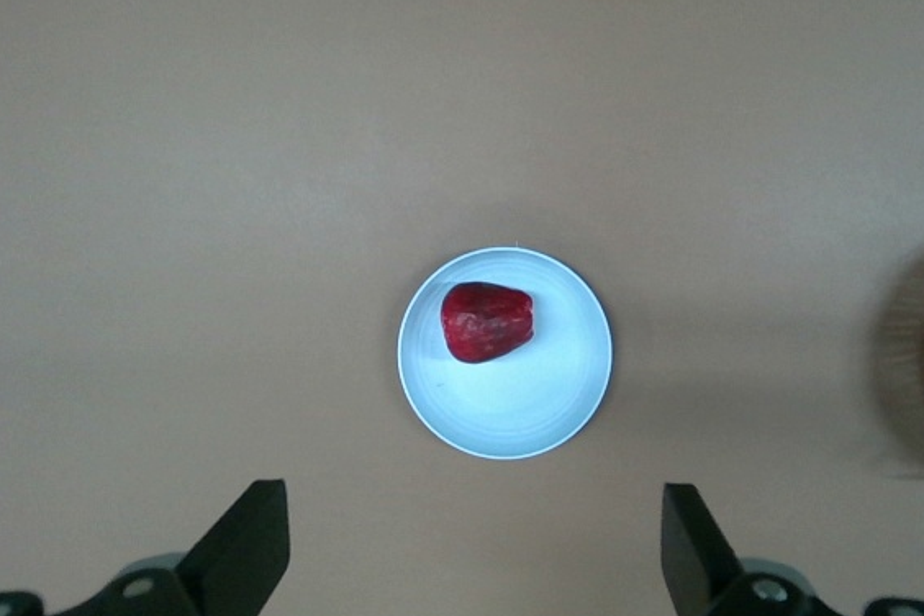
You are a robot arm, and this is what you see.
Input: In actual dimensions, is the blue plate seen at (515, 405) or the dark red apple shorter in length?
Output: dark red apple
Input: From the blue plate seen at (515, 405), in which camera directions and by how much does the dark red apple seen at (485, 318) lie? Left/right, up/down, forward/back please. I need it in centimeters. Count right and down and forward as positive.
Output: -2.5, -8.8, -7.9
